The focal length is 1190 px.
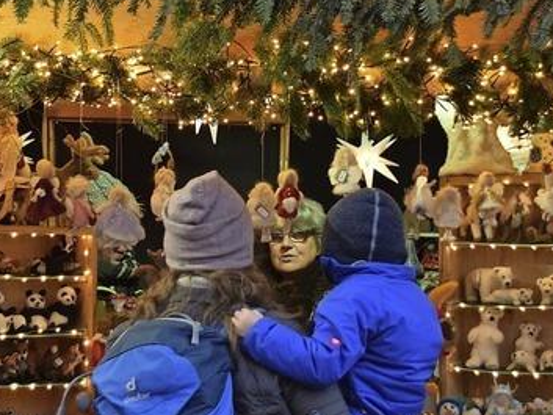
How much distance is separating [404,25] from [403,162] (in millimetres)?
1930

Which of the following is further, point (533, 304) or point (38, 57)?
point (533, 304)

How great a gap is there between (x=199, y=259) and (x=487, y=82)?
262 centimetres

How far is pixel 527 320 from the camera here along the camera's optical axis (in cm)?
573

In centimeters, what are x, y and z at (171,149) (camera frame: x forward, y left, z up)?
(552, 49, 27)

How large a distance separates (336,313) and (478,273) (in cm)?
297

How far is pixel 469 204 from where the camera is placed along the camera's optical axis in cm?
564

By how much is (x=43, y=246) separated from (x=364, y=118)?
159 centimetres

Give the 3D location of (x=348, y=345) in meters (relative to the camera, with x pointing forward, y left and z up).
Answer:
(2.74, -0.16, -0.32)

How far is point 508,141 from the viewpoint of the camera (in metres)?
5.52

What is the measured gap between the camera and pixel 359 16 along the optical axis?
12.4ft

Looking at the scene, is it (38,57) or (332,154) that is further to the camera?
(332,154)

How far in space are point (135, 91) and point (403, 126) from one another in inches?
44.3

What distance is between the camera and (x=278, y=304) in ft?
9.28

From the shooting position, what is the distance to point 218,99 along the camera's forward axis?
483 cm

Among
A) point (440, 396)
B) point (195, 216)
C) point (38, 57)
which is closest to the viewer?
point (195, 216)

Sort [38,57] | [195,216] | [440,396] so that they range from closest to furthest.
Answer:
[195,216], [38,57], [440,396]

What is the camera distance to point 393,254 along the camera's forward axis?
2.96 meters

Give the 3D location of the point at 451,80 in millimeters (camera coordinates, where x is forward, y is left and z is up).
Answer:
(5000, -723, 524)

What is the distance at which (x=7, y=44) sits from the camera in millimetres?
4519

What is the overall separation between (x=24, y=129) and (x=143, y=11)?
78 centimetres

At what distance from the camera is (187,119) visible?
5042 millimetres

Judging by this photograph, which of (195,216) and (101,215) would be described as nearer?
(195,216)
